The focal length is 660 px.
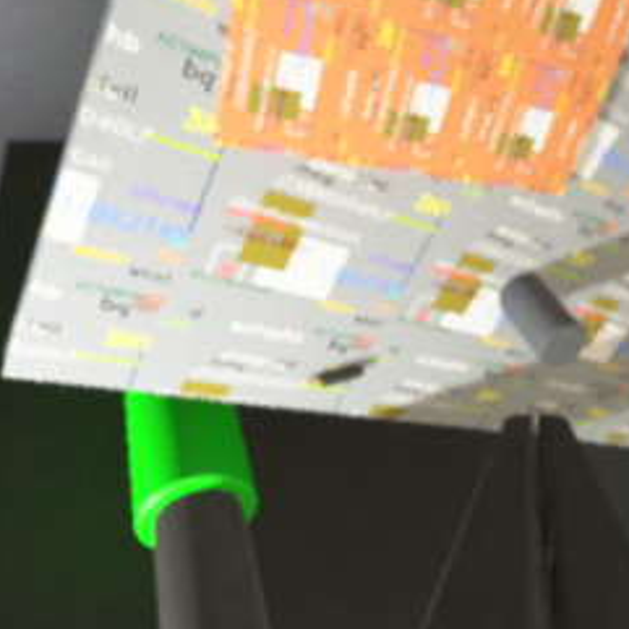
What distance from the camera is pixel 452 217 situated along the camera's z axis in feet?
1.552

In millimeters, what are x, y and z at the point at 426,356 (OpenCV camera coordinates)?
(98, 34, 550)

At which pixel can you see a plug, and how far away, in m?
(337, 377), 0.525 m

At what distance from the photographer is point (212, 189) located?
1.388 feet

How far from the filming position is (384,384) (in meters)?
0.558

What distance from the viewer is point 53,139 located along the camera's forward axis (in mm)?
1227

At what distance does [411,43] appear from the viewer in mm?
379

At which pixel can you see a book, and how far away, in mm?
(416, 9), 369 mm

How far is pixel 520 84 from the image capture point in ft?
1.337

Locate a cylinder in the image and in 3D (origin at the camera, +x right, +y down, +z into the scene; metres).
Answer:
(541, 319), at (0.174, 0.003, 0.477)

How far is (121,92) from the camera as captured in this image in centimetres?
38.1

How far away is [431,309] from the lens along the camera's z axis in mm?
520

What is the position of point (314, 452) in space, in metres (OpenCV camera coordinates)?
(0.010, 0.171, 0.845)
